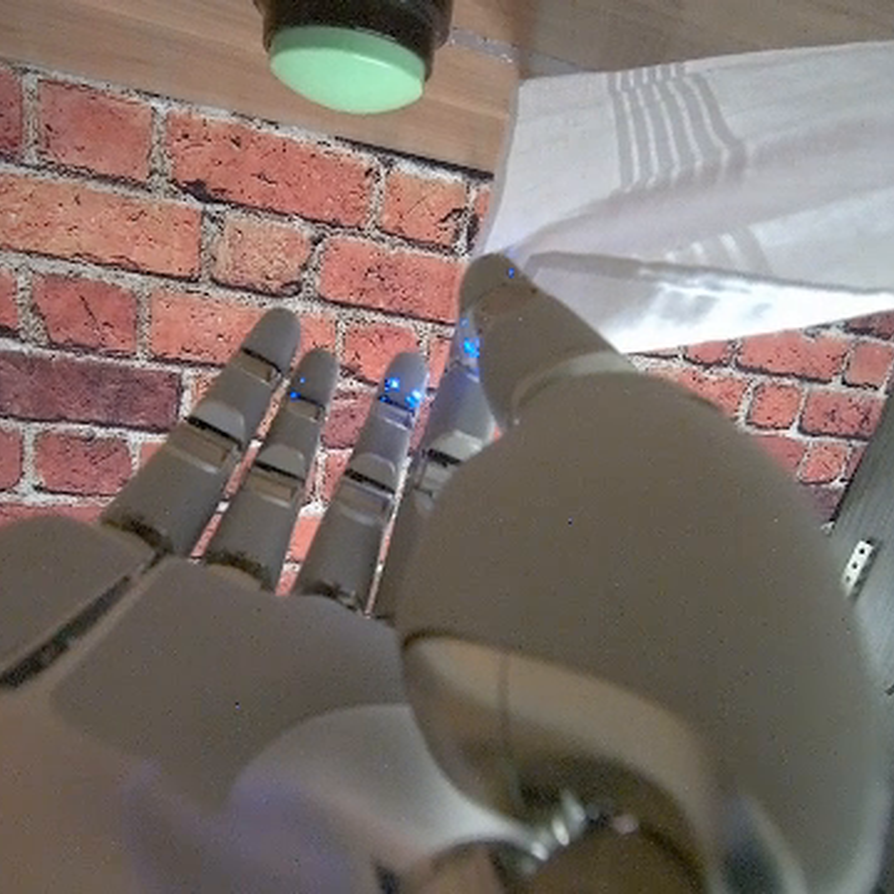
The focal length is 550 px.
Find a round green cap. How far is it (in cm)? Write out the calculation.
Pixel: (348, 53)
Opposite edges: (275, 64), (425, 77)
Apparent span = sqrt((425 - 275)**2 + (77 - 64)**2) = 151 px
Real span ~ 6.6 cm
Depth = focal length * real span / apparent span = 550 * 6.6 / 151 = 24.0 cm
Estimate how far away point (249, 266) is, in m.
0.521
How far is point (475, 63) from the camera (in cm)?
29.8
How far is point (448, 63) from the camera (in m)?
0.303
